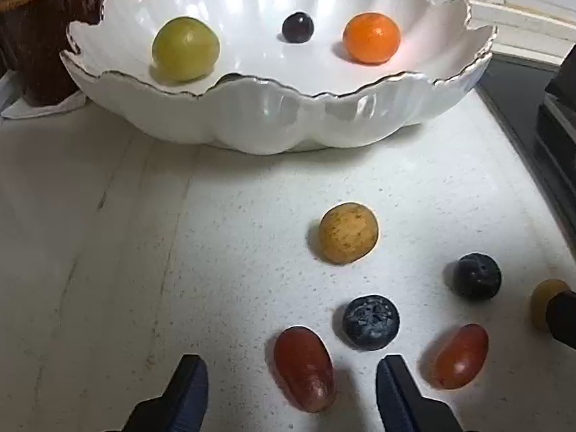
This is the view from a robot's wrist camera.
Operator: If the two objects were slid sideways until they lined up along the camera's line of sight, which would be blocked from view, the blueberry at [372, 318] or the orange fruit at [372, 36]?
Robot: The orange fruit
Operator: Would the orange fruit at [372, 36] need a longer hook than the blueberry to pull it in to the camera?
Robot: Yes
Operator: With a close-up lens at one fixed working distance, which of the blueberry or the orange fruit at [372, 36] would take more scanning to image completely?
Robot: The orange fruit
